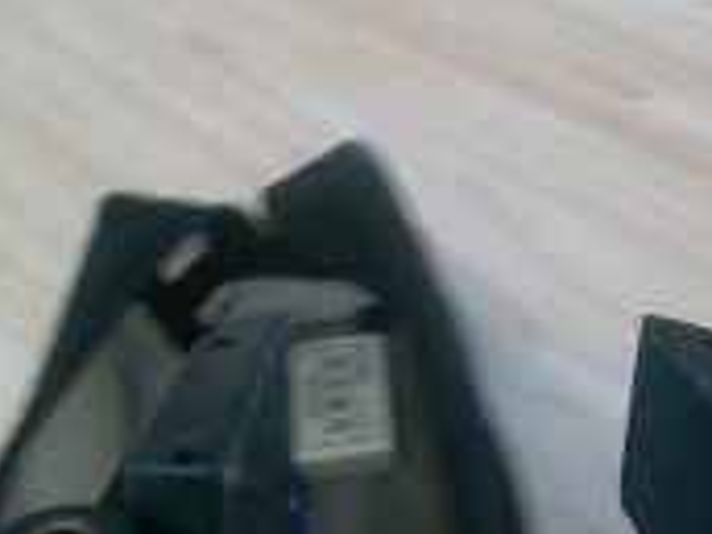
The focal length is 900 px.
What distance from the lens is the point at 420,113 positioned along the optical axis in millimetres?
284

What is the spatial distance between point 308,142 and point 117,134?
64mm

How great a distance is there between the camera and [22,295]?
26.2 cm

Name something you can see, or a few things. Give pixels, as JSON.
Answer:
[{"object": "small pale eraser-like block", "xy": [337, 403]}]

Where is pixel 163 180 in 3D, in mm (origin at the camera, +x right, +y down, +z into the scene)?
(-59, -26, 282)

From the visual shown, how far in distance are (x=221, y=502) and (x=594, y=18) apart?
26.4 cm

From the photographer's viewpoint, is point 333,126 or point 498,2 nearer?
point 333,126

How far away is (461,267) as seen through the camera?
248 mm

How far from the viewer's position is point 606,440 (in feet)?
0.696

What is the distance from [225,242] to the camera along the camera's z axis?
207mm

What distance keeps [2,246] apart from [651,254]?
0.620 feet

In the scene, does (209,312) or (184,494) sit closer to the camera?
(184,494)

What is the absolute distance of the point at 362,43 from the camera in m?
0.306

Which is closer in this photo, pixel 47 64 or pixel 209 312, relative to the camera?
pixel 209 312

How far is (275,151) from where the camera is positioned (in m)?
0.283

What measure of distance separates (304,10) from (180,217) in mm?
151

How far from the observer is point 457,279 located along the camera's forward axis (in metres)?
0.245

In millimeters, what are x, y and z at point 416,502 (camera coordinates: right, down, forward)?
(14, 56, 207)
